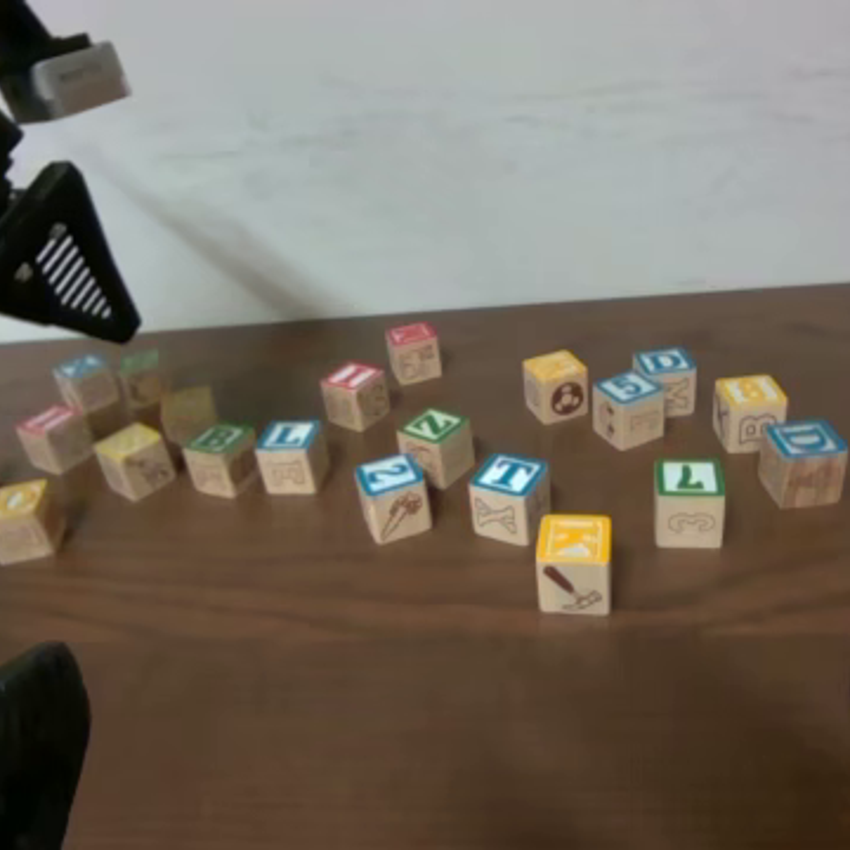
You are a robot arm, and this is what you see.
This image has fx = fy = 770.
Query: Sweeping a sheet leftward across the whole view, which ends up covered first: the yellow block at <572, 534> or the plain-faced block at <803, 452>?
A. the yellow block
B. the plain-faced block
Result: B
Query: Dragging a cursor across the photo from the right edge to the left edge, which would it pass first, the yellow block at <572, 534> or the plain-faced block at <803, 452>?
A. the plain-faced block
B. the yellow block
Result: A
